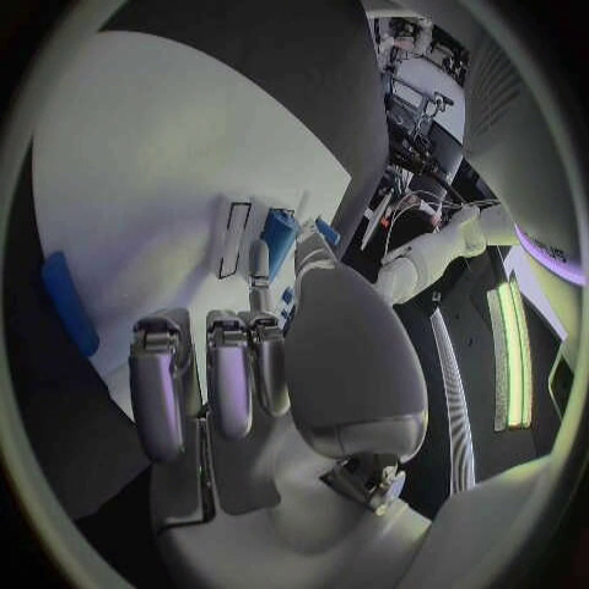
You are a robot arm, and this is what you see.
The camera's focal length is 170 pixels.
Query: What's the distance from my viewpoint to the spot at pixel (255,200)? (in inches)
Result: 5.1 inches.
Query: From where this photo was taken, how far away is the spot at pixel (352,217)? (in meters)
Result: 0.484 meters.
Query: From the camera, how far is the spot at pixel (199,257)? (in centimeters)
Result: 11.4 centimeters.
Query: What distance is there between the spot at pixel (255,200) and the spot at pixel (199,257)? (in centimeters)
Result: 6.0 centimeters.
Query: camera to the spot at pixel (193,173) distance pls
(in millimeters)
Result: 76 millimeters.
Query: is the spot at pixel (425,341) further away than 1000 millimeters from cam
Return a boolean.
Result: True
